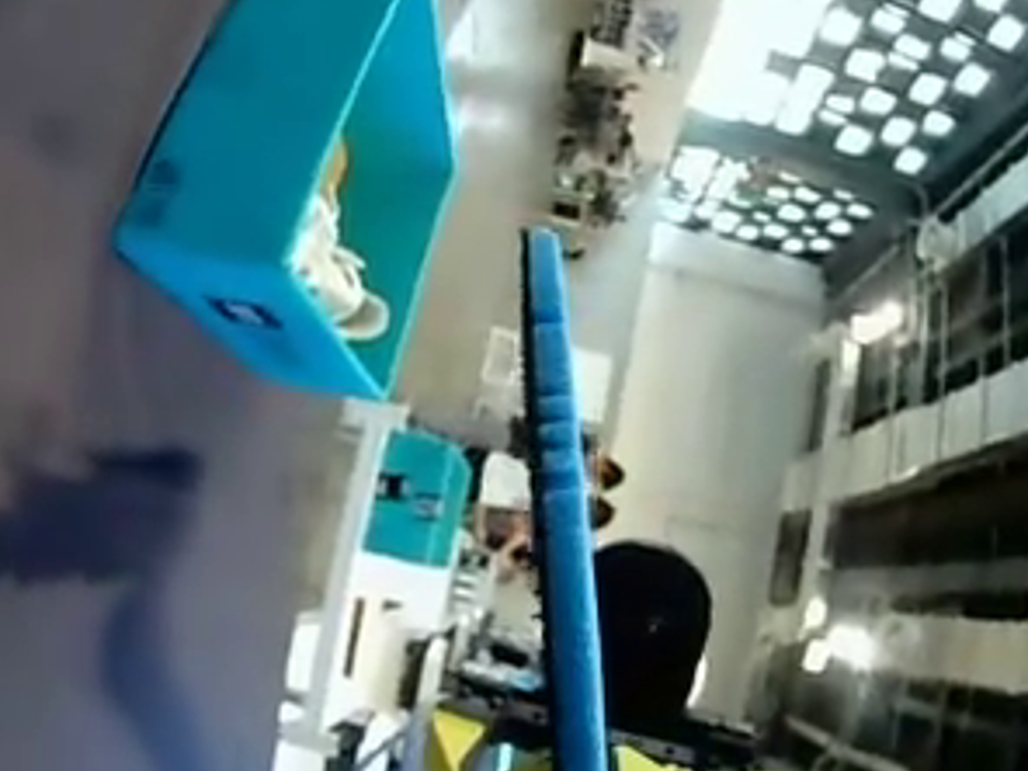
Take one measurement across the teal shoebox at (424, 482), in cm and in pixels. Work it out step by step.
True size ≈ 28.4 cm
Endpoints: (407, 561), (434, 439)
Size in the image = sqrt((434 - 407)^2 + (561 - 439)^2) = 125 px
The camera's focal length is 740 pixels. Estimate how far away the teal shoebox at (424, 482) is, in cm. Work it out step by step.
Distance = focal length * true size / size in the image = 740 * 28.4 / 125 = 168.1 cm
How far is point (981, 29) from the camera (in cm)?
561.9
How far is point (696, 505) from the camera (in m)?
8.00
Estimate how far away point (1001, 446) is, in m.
5.99
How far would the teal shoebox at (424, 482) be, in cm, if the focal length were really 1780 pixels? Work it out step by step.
Distance = focal length * true size / size in the image = 1780 * 28.4 / 125 = 404.4 cm
